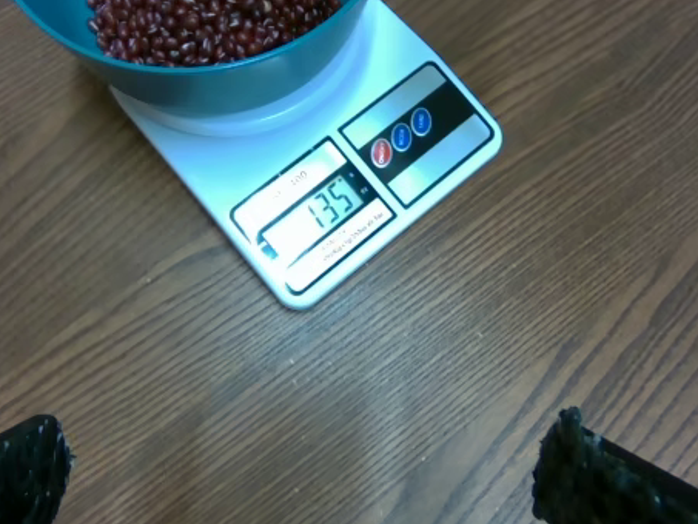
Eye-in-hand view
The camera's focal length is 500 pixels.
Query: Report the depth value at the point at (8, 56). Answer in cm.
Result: Estimated at 28.9 cm.
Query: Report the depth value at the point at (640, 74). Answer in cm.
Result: Estimated at 31.2 cm.
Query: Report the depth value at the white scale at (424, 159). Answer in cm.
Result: Estimated at 27.0 cm.
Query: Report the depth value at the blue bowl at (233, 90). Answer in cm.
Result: Estimated at 20.0 cm.
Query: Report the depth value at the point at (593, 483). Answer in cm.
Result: Estimated at 8.4 cm.
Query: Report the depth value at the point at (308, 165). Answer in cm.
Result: Estimated at 26.0 cm.
